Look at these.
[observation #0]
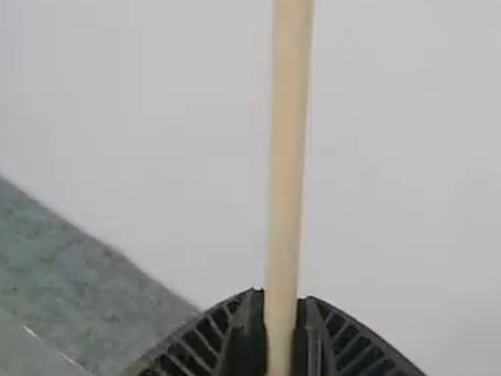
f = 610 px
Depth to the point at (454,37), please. 30.3 centimeters or so.
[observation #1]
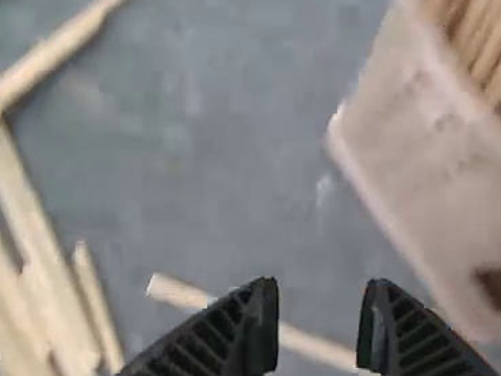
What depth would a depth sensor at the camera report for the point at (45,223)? Its depth is about 30.4 centimeters.
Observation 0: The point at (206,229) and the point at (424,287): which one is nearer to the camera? The point at (424,287), it seems.
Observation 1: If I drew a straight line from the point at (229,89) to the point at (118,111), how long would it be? Somewhere around 5.7 centimeters.
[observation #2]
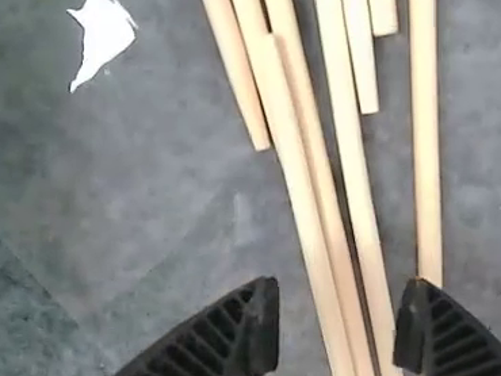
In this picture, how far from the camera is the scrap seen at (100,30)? 14.5 centimeters.
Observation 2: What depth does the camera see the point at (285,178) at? Depth: 14.2 centimeters.
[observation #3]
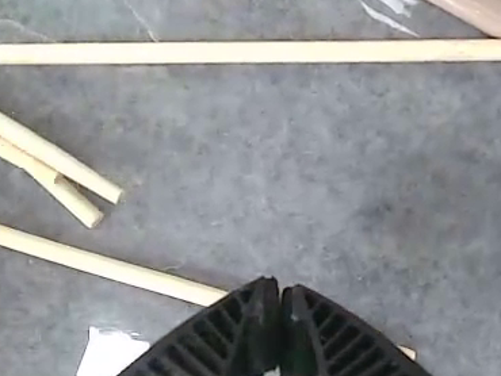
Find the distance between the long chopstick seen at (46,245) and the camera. Looks like 18.9 centimeters.
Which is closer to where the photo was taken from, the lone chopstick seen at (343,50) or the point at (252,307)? The point at (252,307), by the look of it.
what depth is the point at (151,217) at The point at (151,217) sits about 18.4 centimeters away.
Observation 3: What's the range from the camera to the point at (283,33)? Somewhere near 17.5 centimeters.
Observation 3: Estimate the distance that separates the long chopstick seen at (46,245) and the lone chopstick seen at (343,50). ~10.4 centimeters
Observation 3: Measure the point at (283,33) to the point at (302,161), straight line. My estimate is 3.7 centimeters.
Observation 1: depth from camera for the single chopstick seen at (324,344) The single chopstick seen at (324,344) sits about 29.9 centimeters away.
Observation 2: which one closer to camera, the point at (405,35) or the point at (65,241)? The point at (405,35) is closest.
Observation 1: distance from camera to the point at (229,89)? Approximately 32.0 centimeters.
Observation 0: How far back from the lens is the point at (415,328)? The point at (415,328) sits about 38.4 centimeters away.
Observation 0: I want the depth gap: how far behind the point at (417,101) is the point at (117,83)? Approximately 10.4 centimeters.
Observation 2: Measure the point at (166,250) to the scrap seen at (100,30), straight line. Estimated: 5.5 centimeters.
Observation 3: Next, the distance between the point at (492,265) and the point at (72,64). roughly 13.4 centimeters
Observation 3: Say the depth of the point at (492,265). Approximately 16.4 centimeters.
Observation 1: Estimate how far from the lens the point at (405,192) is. Its depth is about 26.1 centimeters.
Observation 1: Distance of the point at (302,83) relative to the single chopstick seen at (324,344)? 13.4 centimeters or so.
